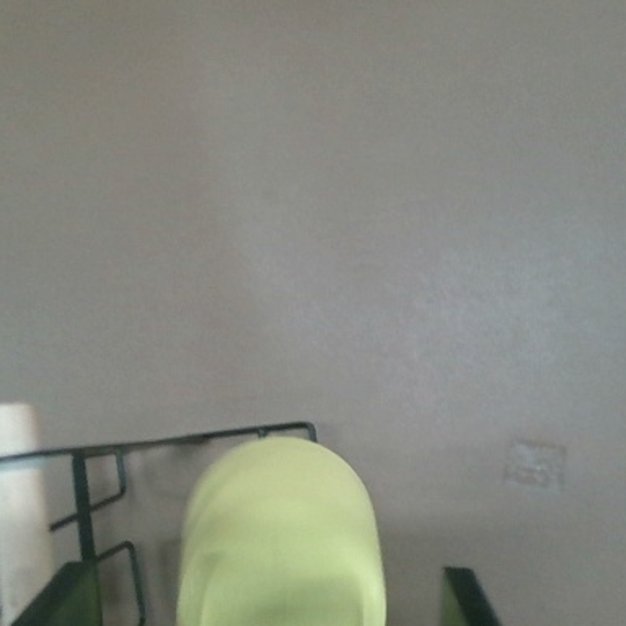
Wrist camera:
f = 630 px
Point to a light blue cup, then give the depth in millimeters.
Not visible.
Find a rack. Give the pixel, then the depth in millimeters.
[101, 501], 345 mm
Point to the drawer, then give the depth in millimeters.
Not in view.
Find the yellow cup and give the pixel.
[281, 581]
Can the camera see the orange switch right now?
No.
